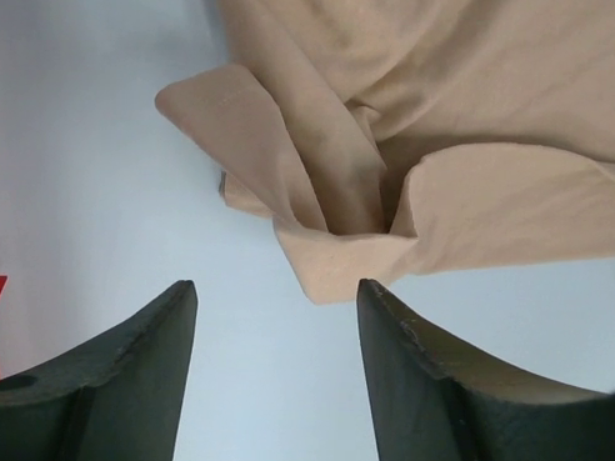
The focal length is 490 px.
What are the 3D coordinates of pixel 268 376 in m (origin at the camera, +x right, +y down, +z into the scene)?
(-0.027, 0.101, 0.334)

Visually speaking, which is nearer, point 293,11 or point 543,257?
point 293,11

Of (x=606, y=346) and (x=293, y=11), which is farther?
(x=606, y=346)

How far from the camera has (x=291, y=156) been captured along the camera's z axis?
19.4 cm

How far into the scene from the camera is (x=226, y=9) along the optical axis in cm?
21.6

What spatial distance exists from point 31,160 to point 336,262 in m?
0.157

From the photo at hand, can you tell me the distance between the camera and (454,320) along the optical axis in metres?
0.363

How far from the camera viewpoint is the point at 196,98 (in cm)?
19.1

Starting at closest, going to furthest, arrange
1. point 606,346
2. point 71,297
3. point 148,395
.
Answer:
point 148,395 → point 71,297 → point 606,346

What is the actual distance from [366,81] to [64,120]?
0.495 feet

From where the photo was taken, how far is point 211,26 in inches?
9.08

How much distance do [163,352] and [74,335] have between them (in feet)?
0.665

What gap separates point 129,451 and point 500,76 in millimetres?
277

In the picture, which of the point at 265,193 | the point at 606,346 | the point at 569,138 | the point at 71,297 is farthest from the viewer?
the point at 606,346

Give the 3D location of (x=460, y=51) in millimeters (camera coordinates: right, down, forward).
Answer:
(82, -96, 266)

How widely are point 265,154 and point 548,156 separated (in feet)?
0.694

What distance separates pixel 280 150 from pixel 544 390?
0.459ft

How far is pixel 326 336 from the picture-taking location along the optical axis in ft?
1.096

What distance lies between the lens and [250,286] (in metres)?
0.299

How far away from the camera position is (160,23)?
8.78 inches

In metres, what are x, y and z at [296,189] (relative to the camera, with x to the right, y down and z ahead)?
(-0.004, -0.016, 0.194)

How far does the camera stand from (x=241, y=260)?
28.9 cm

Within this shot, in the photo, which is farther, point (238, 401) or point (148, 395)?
point (238, 401)
